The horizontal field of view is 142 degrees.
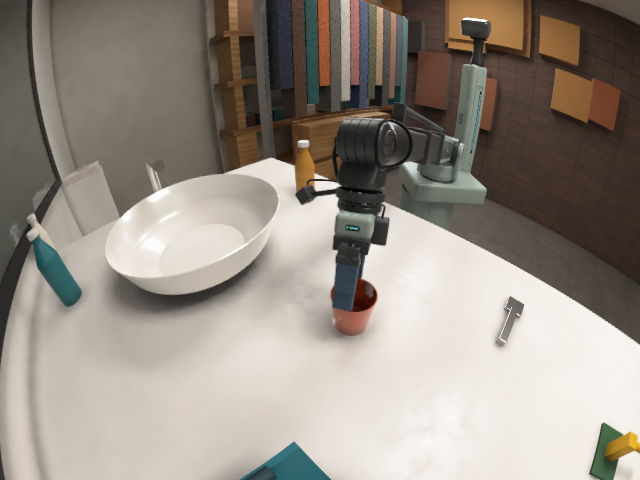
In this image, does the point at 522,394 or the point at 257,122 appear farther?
the point at 257,122

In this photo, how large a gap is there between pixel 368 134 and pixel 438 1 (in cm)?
340.3

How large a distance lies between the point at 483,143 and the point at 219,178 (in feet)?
9.84

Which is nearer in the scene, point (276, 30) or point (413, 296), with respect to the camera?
point (413, 296)

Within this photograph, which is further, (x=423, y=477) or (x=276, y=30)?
(x=276, y=30)

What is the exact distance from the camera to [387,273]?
54.4 cm

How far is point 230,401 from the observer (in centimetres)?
32.2

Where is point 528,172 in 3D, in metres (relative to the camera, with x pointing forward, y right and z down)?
(2.185, 2.365, -0.766)

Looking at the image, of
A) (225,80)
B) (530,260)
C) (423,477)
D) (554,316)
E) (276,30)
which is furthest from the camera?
(530,260)

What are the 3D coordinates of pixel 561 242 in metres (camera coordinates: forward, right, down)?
(1.996, 2.712, 0.028)

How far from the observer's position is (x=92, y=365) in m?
0.33

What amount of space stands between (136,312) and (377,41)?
2.43m

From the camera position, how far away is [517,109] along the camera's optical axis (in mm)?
1969

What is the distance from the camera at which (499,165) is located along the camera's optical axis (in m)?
2.44

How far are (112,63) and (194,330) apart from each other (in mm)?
2268

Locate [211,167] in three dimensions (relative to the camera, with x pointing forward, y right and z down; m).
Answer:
(2.369, -1.091, -0.729)

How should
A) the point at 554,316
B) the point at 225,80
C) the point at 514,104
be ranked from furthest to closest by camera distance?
the point at 514,104
the point at 225,80
the point at 554,316

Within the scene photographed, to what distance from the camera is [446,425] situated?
277 millimetres

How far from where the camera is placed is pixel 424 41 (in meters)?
2.32

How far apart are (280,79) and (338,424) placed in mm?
1680

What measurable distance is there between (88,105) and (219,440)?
2.38 m

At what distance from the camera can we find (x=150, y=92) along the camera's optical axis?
1.60 metres

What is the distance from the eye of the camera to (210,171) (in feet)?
7.81
